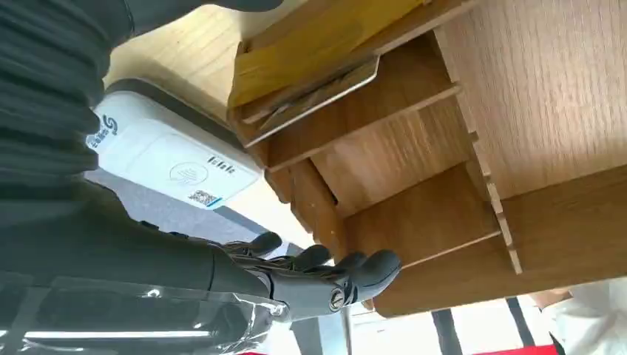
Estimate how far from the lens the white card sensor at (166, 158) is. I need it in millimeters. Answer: 236 millimeters
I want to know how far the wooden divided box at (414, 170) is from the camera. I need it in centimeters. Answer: 21.1 centimeters
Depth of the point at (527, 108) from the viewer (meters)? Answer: 0.178 meters
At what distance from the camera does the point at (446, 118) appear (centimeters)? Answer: 18.6 centimeters
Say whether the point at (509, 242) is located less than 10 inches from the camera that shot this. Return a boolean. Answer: true
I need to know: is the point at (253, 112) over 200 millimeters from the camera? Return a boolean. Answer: false
